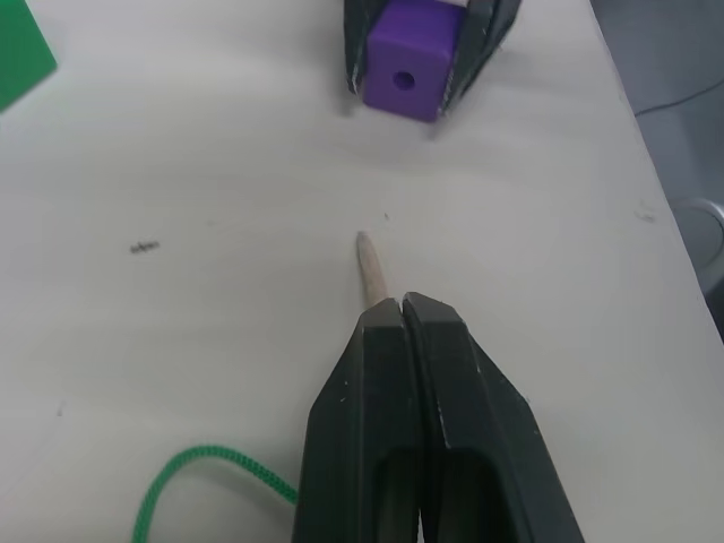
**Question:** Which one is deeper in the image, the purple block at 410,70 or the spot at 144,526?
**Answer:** purple block at 410,70

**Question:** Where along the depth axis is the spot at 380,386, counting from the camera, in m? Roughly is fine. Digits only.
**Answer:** 0.06

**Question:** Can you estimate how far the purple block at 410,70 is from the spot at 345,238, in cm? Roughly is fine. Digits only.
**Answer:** 7

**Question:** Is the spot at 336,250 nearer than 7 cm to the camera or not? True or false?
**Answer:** False.

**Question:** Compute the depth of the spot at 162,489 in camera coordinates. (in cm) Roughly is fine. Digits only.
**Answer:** 9

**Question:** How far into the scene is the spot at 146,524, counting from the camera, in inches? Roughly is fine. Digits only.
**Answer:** 3

